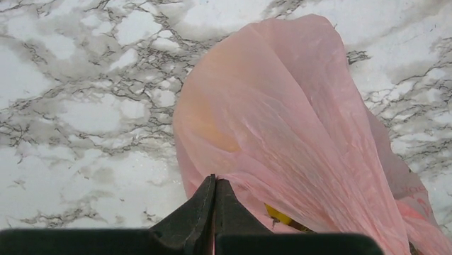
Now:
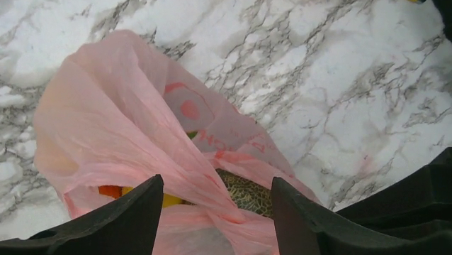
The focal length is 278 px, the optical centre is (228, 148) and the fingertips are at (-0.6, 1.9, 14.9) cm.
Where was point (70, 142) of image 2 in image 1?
[236, 120]
